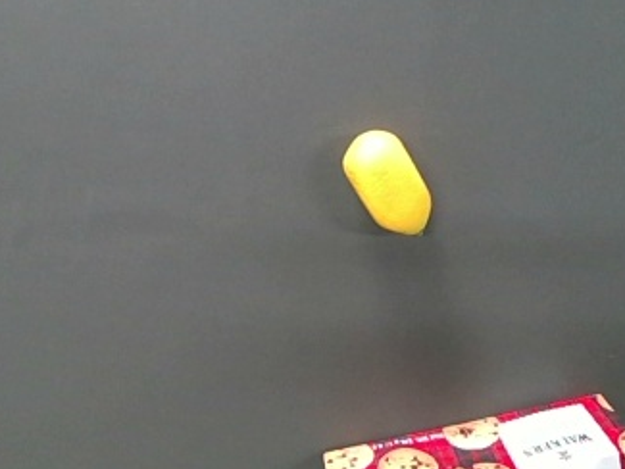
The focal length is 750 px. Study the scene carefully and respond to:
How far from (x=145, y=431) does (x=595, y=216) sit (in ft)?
1.322

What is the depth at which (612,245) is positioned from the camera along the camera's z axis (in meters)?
0.601

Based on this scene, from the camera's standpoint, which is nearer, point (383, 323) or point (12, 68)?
point (12, 68)

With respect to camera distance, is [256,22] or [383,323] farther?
[383,323]

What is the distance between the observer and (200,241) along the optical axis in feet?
1.915

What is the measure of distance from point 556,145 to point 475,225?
86 millimetres

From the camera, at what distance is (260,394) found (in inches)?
24.16

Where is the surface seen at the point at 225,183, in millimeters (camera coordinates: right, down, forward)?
(-67, -39, 576)

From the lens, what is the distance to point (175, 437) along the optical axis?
618 millimetres

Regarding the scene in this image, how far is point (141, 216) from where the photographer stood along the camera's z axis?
57.7cm

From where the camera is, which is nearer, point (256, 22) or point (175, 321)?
point (256, 22)

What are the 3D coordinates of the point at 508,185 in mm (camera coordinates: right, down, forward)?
(151, -37, 586)

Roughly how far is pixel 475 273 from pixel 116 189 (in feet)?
0.953

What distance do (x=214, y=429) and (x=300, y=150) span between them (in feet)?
0.797

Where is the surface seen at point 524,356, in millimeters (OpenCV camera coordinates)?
(172, 100, 615)

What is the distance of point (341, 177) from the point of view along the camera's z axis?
0.580m

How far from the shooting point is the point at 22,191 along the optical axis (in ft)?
1.862

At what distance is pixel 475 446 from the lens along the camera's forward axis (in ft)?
1.931

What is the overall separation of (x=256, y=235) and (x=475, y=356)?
205mm

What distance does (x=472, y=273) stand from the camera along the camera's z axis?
600 millimetres

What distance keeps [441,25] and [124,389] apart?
380 mm
